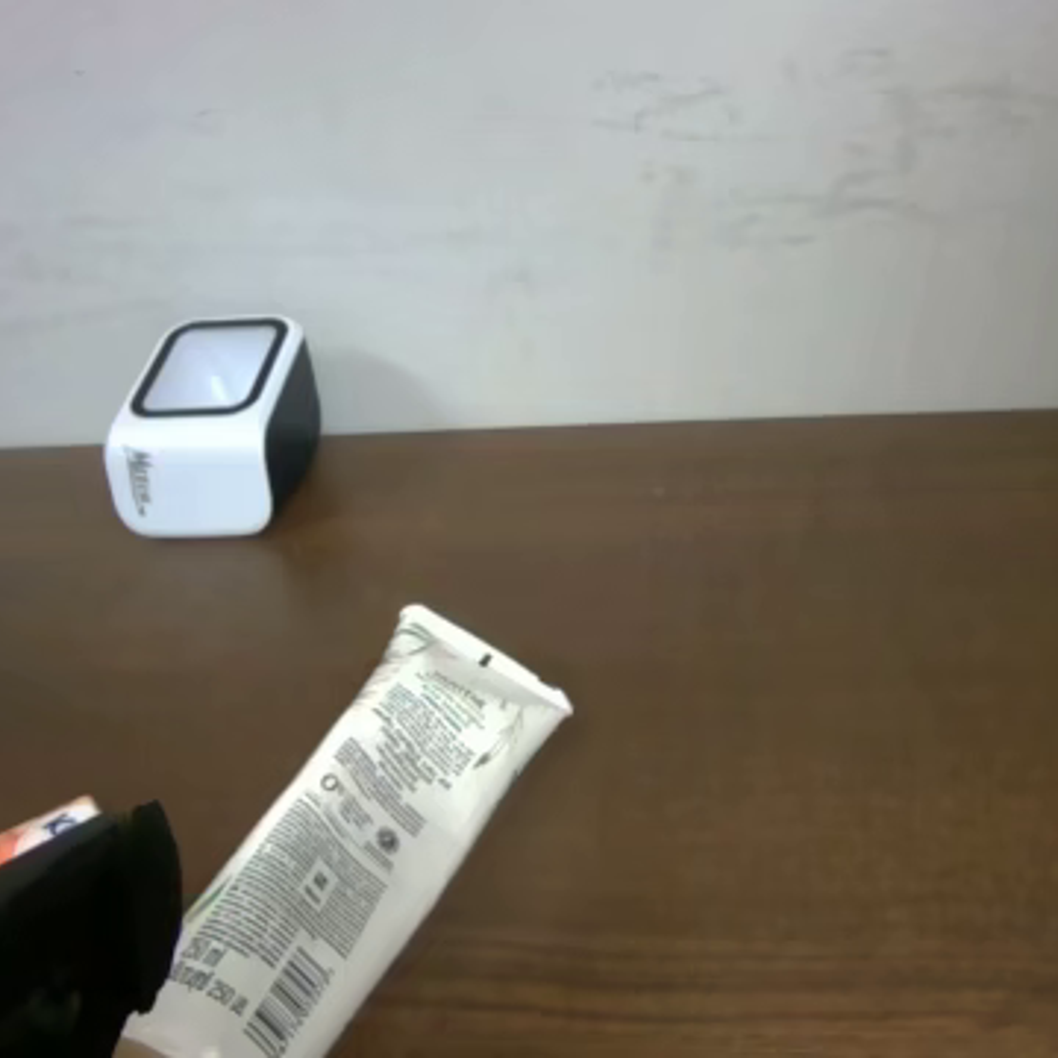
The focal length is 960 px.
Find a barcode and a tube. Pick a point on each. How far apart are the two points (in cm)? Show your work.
Barcode: at (292, 997), depth ≈ 23.9 cm
Tube: at (304, 915), depth ≈ 25.4 cm
Offset across the image ≈ 1.5 cm
Depth offset = 25.4 − 23.9 = 1.5 cm
Straight-line distance = √(offset across the image² + depth offset²) = √(1.5² + 1.5²) = 2.1 cm
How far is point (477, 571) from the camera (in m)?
0.48
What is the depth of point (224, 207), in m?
0.58
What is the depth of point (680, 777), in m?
0.35
